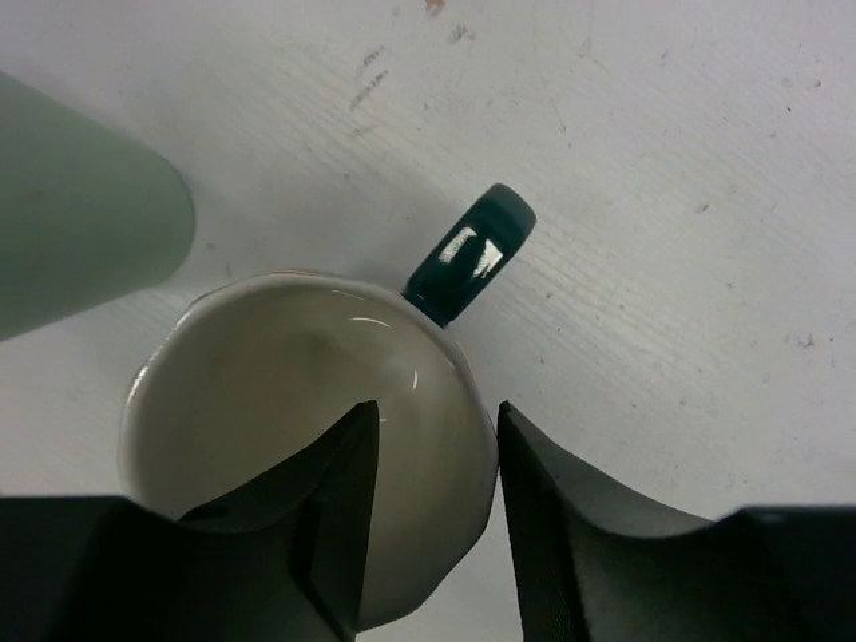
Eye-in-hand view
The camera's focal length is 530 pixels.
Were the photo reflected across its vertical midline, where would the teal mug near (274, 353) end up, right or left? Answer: Right
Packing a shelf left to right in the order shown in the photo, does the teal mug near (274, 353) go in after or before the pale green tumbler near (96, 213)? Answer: After
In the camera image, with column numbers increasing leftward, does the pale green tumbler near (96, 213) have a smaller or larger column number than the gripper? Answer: Larger
